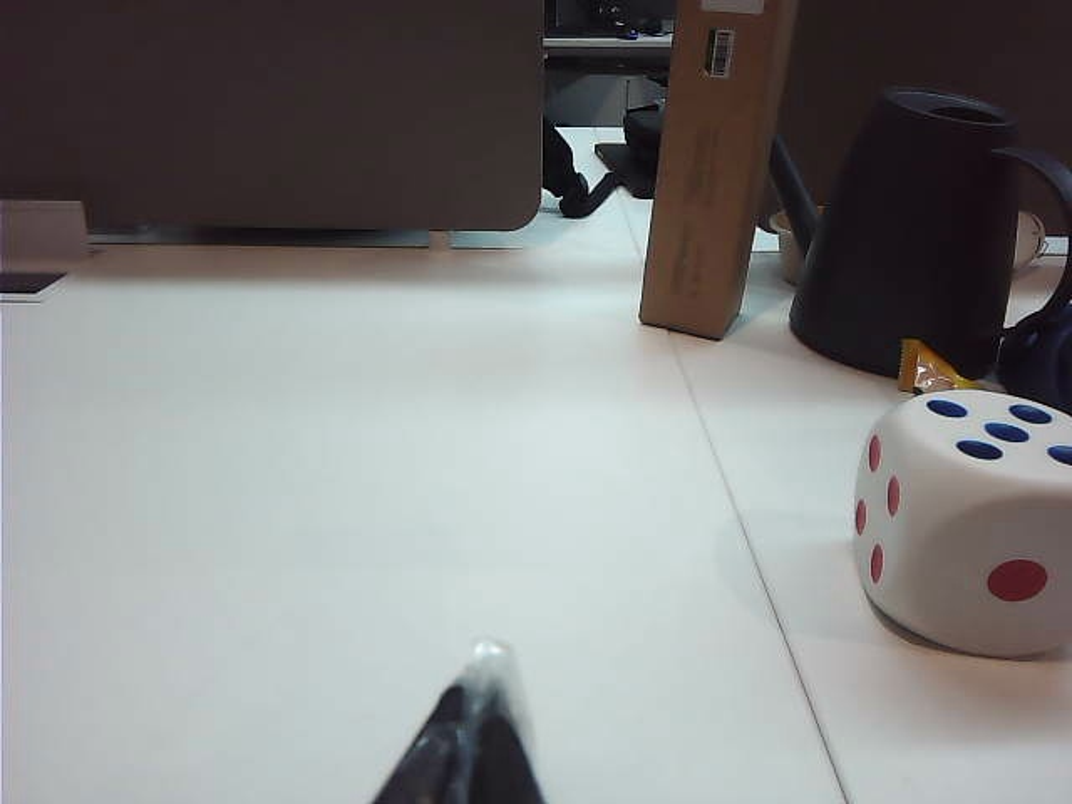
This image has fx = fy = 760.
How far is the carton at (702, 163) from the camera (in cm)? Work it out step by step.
Real size ≈ 7.2 cm
Edge pixels: (661, 158), (766, 171)
Size in pixels = √((766 - 661)² + (171 - 158)²) = 106 px
Distance = focal length × real size / size in pixels = 760 × 7.2 / 106 = 51.6 cm
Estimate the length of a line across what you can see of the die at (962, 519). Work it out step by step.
Real size ≈ 10.7 cm
Edge pixels: (962, 389), (962, 652)
Size in pixels = 652 - 389 = 263 px
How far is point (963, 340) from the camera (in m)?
0.501
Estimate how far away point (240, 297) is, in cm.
62.6
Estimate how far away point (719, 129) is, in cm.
51.0
